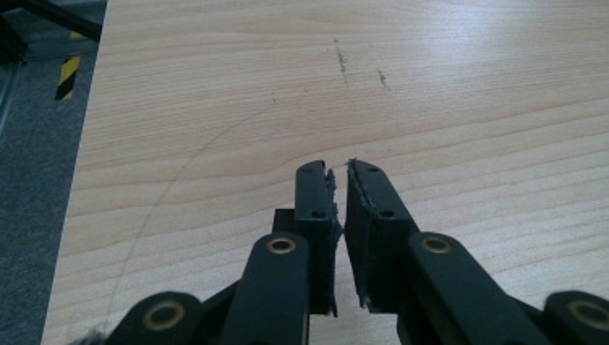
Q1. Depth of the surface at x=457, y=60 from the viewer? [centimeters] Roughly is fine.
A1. About 21 cm

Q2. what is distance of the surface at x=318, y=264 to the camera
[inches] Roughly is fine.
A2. About 3 in

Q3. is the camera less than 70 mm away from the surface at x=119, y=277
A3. No

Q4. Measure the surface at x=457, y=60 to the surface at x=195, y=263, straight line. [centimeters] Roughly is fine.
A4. About 18 cm

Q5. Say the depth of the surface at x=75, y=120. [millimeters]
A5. About 1080 mm

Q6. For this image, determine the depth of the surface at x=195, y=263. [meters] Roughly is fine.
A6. About 0.15 m

